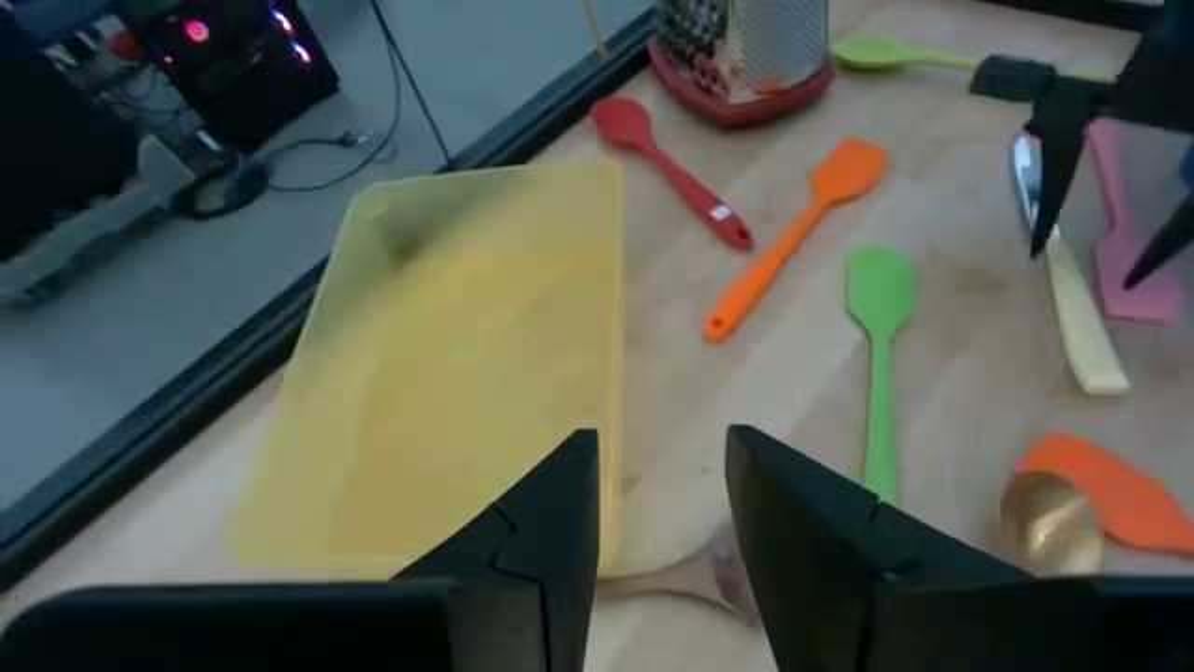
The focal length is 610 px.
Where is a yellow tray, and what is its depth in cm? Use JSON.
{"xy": [448, 355], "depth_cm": 41.0}
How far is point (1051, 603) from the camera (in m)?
0.038
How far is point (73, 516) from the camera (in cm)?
38.3
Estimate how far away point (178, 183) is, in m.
2.044
